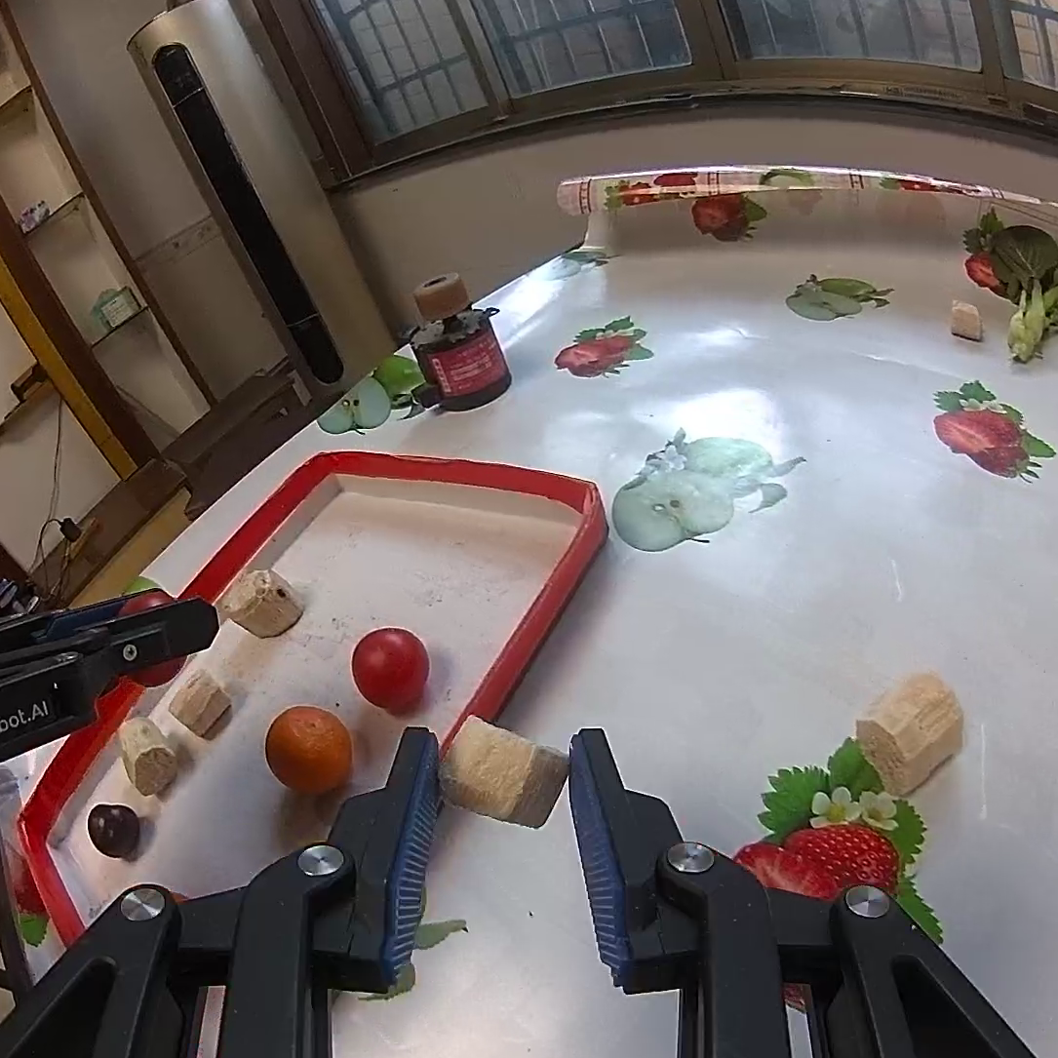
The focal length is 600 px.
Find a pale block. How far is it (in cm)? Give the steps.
Pixel: (504, 784)
Endpoints: (487, 816), (518, 735)
Size in pixels = √((518 − 487)² + (816 − 735)²) = 87 px
Actual size ≈ 1.7 cm
Depth = focal length × actual size / size in pixels = 600 × 1.7 / 87 = 11.7 cm
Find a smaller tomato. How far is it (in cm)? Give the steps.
Pixel: (392, 669)
Endpoints: (382, 708), (398, 627)
Size in pixels = √((398 − 382)² + (708 − 627)²) = 83 px
Actual size ≈ 3.3 cm
Depth = focal length × actual size / size in pixels = 600 × 3.3 / 83 = 23.9 cm
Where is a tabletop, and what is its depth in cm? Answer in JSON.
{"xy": [777, 604], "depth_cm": 22.2}
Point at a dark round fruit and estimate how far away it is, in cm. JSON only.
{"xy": [114, 830], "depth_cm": 22.4}
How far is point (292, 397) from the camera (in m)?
1.500
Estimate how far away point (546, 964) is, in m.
0.162
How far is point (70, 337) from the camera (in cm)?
143.9
